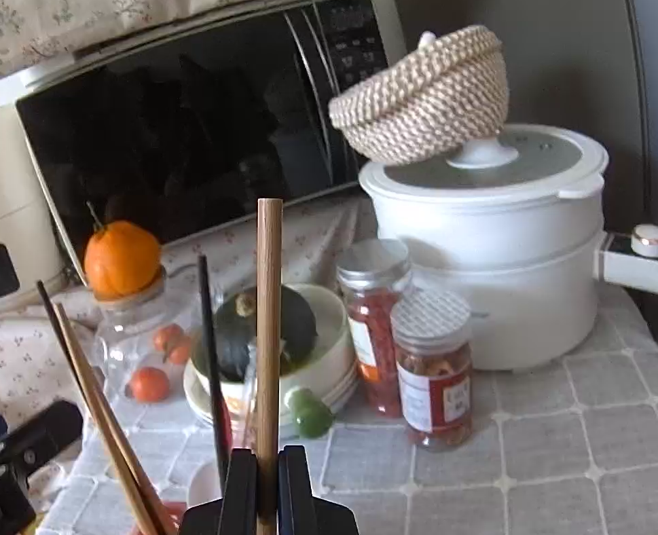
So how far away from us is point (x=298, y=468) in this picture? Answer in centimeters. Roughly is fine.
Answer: 10 cm
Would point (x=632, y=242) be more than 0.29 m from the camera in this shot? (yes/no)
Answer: yes
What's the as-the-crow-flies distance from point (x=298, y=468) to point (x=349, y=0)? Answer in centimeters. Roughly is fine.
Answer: 60 cm
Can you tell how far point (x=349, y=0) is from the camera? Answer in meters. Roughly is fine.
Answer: 0.56 m
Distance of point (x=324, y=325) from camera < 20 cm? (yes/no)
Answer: no
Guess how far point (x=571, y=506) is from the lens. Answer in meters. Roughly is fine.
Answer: 0.30 m
